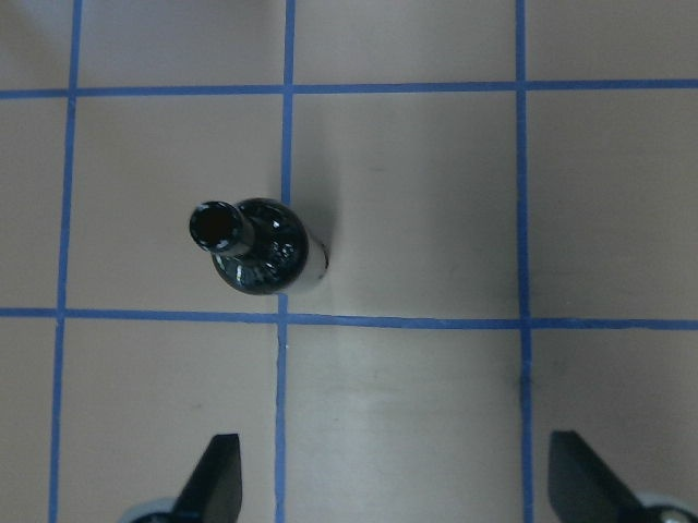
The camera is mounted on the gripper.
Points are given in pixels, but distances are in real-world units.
The estimated distance from the point at <479, 308> to the point at <98, 62> is 488 mm.
Taking depth into account, the point at <541, 497> and the point at <335, 487> are 200 mm apart.
The point at <352, 454> lies at a distance from the point at <158, 386> of about 212 mm.
Seen from the camera, the point at <541, 497> lies at a depth of 487 mm.
The z-distance from the camera to the point at <98, 62> is 553 mm.
Along the camera's viewing axis, the point at <348, 498> is 500 mm out.
From where the picture was taken, the point at <158, 386> is about 523 mm away.
